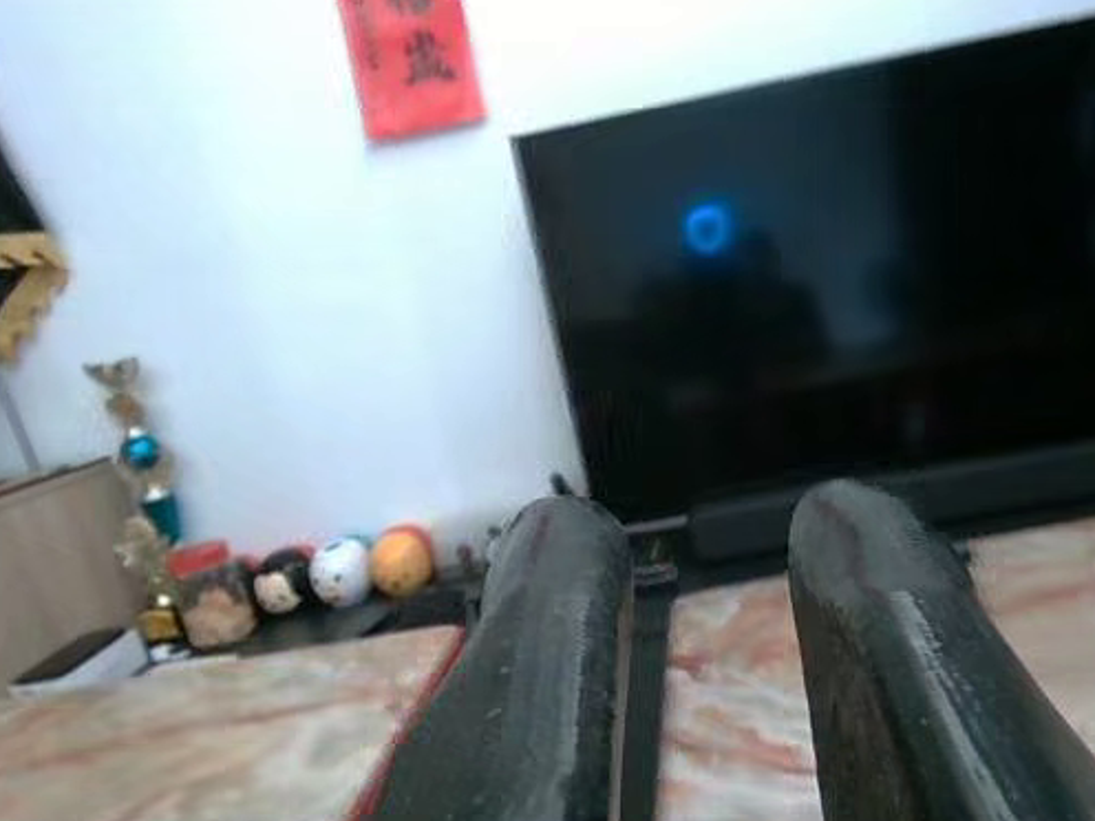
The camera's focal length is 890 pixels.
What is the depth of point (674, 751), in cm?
57.1
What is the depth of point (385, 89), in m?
1.429
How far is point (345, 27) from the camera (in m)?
1.405
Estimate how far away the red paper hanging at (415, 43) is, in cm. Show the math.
Real span ≈ 19.8 cm
Edge pixels: (350, 58), (469, 32)
Span in the image = sqrt((469 - 350)^2 + (58 - 32)^2) = 122 px
Depth = focal length * real span / span in the image = 890 * 19.8 / 122 = 144.4 cm
